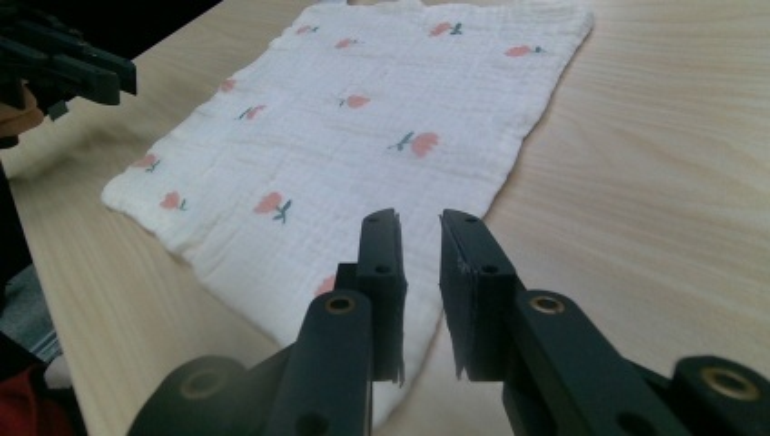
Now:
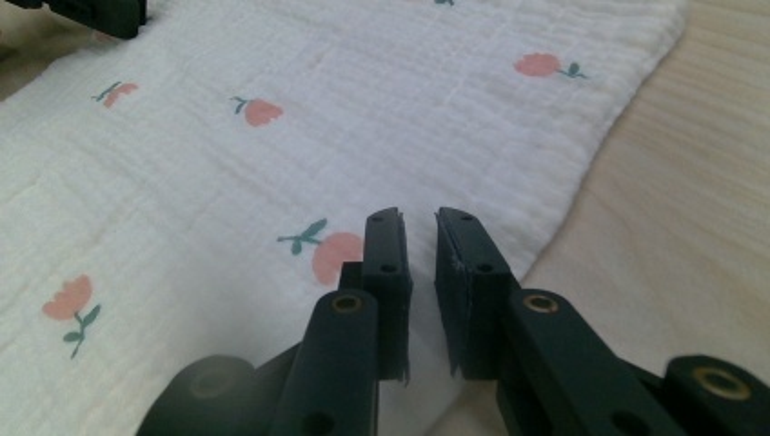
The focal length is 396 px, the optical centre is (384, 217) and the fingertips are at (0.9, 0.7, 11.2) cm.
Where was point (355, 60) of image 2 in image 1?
[409, 69]
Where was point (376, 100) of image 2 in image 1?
[428, 83]
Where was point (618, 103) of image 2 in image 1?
[563, 60]
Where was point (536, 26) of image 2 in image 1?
[513, 35]
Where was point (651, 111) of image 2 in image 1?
[582, 62]
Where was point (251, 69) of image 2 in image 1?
[343, 84]
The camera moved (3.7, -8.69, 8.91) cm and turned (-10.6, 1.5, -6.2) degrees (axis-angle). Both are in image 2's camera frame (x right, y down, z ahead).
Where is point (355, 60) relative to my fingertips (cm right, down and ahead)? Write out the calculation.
In image 1: (409, 69)
Lens distortion: small
Without the rotation = (409, 69) rotated by (10.6, -1.5, 6.2) degrees = (422, -18)
Disparity in y = -18 - 60 = -78 px
Pixels from centre = -18 - 217 = -235 px
Depth = (focal length * move down - pixels from centre * move ahead) / disparity = (396 * (-8.69) - (-235) * 8.91) / (-78) = (-3441.24 - (-2093.85)) / (-78) = -1347.39 / (-78) = 17.3 cm
Right of the camera = (x - centre x) * depth / focal length = (355 - 384) * 17.3 / 396 = -1.3 cm
Down from the camera = (y - centre y) * depth / focal length = (60 - 217) * 17.3 / 396 = -6.9 cm
Offset = (right, down, depth) - fingertips = (-1.3, -6.9, 17.3) - (0.9, 0.7, 11.2) = (-2.2, -7.6, 6.1) cm
Between the fingers? no
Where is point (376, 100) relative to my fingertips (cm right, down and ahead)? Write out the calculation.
In image 1: (428, 83)
Lens distortion: small
Without the rotation = (428, 83) rotated by (10.6, -1.5, 6.2) degrees = (440, 1)
Disparity in y = 1 - 100 = -99 px
Pixels from centre = 1 - 217 = -216 px
Depth = (focal length * move down - pixels from centre * move ahead) / disparity = (396 * (-8.69) - (-216) * 8.91) / (-99) = (-3441.24 - (-1924.56)) / (-99) = -1516.68 / (-99) = 15.3 cm
Right of the camera = (x - centre x) * depth / focal length = (376 - 384) * 15.3 / 396 = -0.3 cm
Down from the camera = (y - centre y) * depth / focal length = (100 - 217) * 15.3 / 396 = -4.5 cm
Offset = (right, down, depth) - fingertips = (-0.3, -4.5, 15.3) - (0.9, 0.7, 11.2) = (-1.2, -5.2, 4.1) cm
Between the fingers? no
